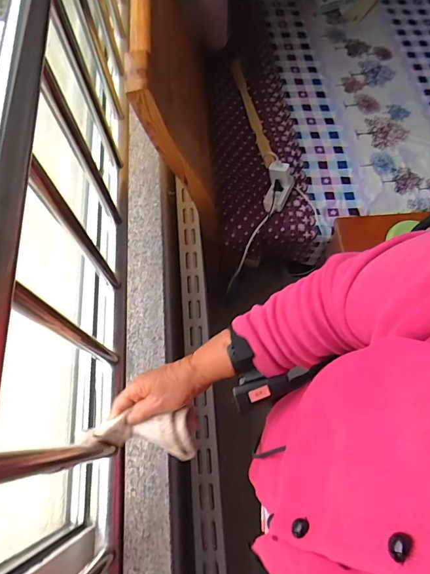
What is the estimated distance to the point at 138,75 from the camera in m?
0.629

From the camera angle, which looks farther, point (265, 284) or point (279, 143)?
point (265, 284)

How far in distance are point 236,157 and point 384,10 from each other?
2.706ft

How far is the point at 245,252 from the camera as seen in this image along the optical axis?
113.9 centimetres

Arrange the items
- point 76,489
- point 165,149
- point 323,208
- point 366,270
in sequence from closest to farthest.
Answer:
1. point 366,270
2. point 76,489
3. point 165,149
4. point 323,208

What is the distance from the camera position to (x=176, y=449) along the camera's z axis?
0.499m

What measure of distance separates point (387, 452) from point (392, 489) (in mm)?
20

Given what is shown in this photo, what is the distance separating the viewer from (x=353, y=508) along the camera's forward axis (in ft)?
0.817

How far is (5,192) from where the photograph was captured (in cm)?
28.6

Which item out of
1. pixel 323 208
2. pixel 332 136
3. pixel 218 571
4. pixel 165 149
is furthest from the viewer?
pixel 332 136

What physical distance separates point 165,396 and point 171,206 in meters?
0.830

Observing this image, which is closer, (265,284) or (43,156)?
(43,156)

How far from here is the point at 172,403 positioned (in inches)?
19.42

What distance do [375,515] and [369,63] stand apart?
1.502 meters

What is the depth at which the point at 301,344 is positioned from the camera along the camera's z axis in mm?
444

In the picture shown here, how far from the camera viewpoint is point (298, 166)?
3.837ft

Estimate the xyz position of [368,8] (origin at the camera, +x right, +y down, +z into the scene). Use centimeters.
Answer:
(55.2, -100.1, 134.7)

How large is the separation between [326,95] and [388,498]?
134.5 centimetres

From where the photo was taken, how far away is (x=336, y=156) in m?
1.206

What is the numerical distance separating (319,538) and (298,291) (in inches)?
9.28

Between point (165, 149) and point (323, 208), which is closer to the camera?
point (165, 149)

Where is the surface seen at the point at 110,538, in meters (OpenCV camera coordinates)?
(-0.136, 0.329, 0.526)

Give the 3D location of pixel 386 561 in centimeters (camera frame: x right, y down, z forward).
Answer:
(9.3, 14.8, 21.7)
